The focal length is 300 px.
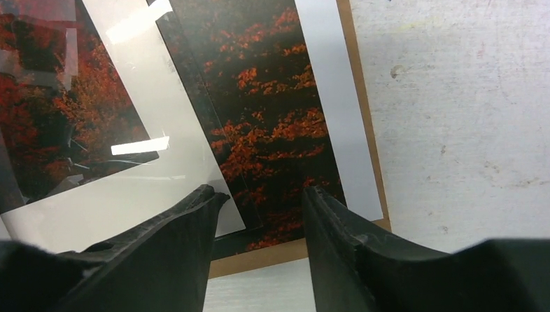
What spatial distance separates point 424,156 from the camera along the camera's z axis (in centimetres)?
14.7

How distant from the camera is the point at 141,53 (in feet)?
0.427

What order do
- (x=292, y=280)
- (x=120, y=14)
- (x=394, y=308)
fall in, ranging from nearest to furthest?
(x=394, y=308)
(x=120, y=14)
(x=292, y=280)

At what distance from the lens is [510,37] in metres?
0.131

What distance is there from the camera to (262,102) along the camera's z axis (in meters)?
0.138

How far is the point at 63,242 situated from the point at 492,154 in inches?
8.84

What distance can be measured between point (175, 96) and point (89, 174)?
2.39 inches

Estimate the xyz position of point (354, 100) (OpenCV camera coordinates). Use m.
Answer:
(0.036, -0.025, 0.138)

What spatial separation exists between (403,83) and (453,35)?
1.08 inches

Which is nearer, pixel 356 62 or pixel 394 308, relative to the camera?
pixel 394 308

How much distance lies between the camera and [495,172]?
150mm

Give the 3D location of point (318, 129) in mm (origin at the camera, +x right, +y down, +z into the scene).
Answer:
(20, -12, 142)

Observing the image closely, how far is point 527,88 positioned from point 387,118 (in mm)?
63

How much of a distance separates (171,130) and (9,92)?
3.01 inches

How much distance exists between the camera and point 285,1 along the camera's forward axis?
0.409ft

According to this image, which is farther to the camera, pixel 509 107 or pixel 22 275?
pixel 509 107

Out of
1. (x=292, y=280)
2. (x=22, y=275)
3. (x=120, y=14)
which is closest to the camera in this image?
(x=22, y=275)

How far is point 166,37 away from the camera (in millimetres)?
128

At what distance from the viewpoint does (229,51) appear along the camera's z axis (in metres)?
0.131

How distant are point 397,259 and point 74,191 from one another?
0.158 meters

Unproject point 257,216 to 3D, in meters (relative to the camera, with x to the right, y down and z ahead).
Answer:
(-0.009, 0.031, 0.156)

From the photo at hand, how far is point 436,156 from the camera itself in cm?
14.7
